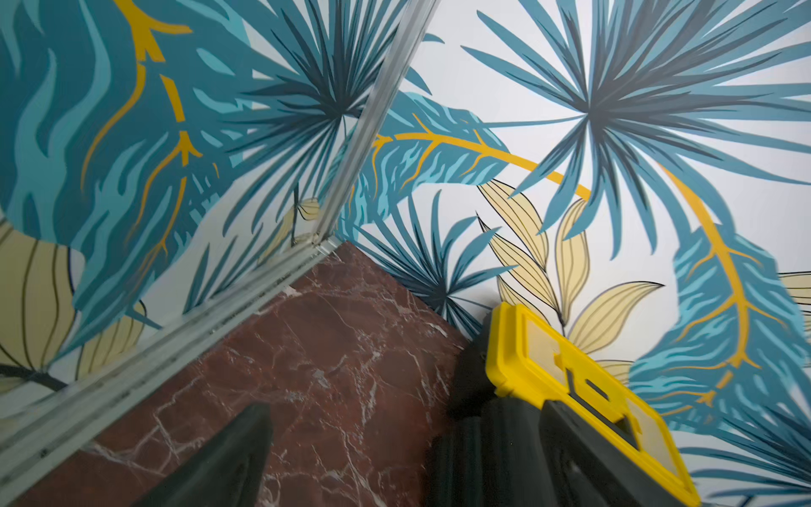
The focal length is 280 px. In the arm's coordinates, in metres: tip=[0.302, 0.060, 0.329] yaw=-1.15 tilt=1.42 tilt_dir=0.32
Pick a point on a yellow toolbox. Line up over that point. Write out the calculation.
Yellow toolbox: pixel (570, 373)
Where the gripper would land: below the picture
Gap right in the picture ≈ 0.386 m
Gap up in the picture ≈ 0.196 m
Picture right, in the arm's axes = (cos(yaw), sin(yaw)) = (cos(-1.15), sin(-1.15)) = (0.408, -0.913)
Picture up, in the arm's axes = (-sin(yaw), cos(yaw)) = (0.913, 0.408)
Move = gap right × picture right + gap up × picture up = 0.386 × (0.408, -0.913) + 0.196 × (0.913, 0.408) = (0.336, -0.272) m
Target = tip + move = (0.302, 0.060) + (0.336, -0.272) = (0.638, -0.212) m
Length of the move = √(0.336² + (-0.272)²) = 0.432 m
Lined up before moving (within 0.02 m)? 0.432 ≥ 0.02, so no
